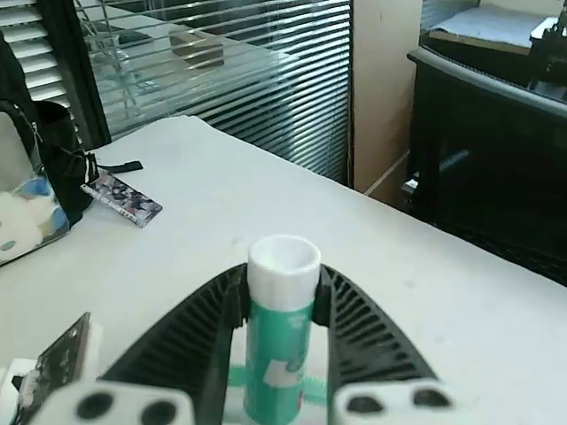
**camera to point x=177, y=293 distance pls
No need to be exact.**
46 centimetres.

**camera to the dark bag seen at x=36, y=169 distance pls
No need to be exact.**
46 centimetres.

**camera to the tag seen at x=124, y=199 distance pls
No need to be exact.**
56 centimetres.

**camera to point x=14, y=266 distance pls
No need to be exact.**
49 centimetres.

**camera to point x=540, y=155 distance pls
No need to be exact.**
55 centimetres.

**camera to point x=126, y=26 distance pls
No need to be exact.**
73 centimetres.

